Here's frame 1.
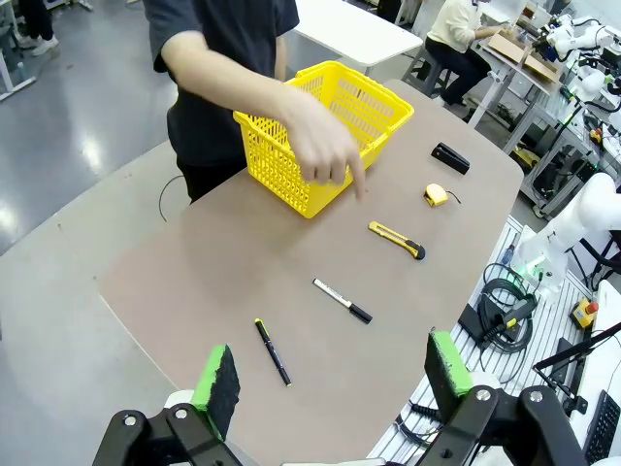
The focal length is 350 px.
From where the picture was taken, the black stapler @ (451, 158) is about thirty-eight inches away.
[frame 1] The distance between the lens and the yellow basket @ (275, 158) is twenty-six inches.
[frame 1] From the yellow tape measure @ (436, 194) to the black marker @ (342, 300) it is sixteen inches.
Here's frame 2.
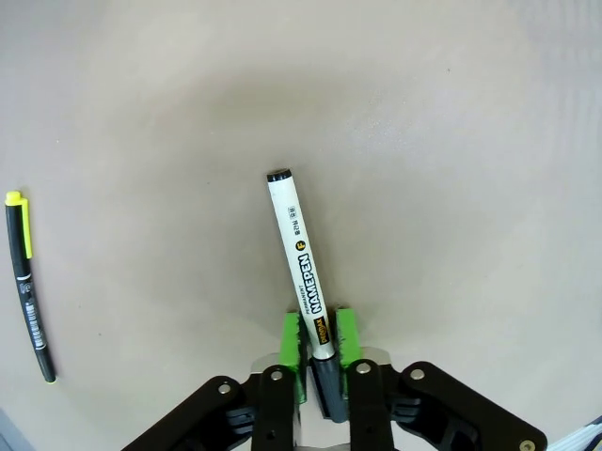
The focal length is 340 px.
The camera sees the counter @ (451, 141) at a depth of six inches.
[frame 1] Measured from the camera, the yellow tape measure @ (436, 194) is thirty-five inches away.
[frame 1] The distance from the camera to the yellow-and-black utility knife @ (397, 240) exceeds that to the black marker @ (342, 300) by four inches.
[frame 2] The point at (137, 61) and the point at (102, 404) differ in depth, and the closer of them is the point at (137, 61).
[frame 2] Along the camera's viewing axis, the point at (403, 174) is six inches out.
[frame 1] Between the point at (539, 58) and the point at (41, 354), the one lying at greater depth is the point at (539, 58).
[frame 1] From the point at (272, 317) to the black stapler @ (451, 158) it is twenty-eight inches.
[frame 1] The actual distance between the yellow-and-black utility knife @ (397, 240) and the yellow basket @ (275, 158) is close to thirteen inches.
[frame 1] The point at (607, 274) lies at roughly seventy-nine inches from the camera.
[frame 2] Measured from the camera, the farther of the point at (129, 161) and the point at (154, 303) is the point at (154, 303).
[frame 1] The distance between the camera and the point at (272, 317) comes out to twenty-five inches.
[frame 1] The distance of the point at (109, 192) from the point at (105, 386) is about forty inches.
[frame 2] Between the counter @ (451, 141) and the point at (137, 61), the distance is six inches.
